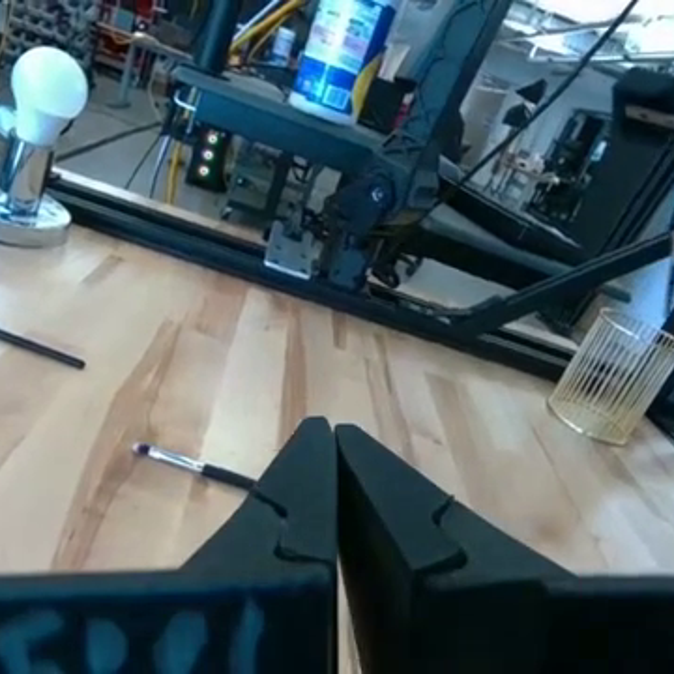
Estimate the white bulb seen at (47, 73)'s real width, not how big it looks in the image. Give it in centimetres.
5.5 cm.
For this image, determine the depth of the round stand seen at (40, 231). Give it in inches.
20.2 in.
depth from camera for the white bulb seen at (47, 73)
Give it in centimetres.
47.7 cm.
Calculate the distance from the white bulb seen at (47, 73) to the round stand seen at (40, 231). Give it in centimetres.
12.5 cm.
